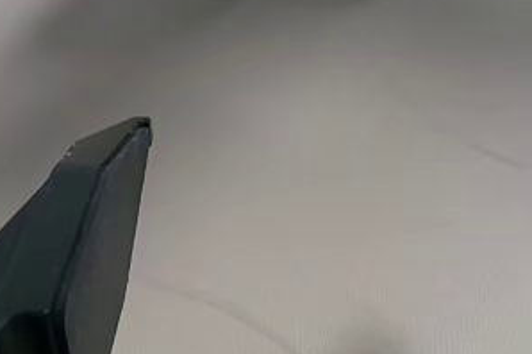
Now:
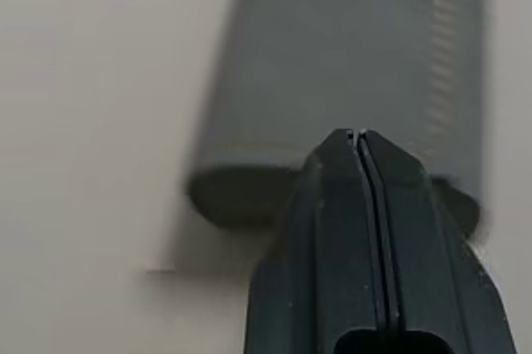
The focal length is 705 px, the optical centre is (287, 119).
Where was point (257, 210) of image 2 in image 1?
out of view
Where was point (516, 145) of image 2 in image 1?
out of view
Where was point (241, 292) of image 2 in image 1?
out of view
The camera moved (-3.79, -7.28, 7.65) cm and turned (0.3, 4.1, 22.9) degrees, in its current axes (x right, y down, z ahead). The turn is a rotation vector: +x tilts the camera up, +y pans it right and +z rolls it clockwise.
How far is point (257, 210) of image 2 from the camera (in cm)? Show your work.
Same point in image 1: out of view, so can't triangulate
Estimated depth ≈ 14.7 cm
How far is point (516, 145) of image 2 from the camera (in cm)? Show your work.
Same point in image 1: out of view, so can't triangulate
Estimated depth ≈ 16.1 cm
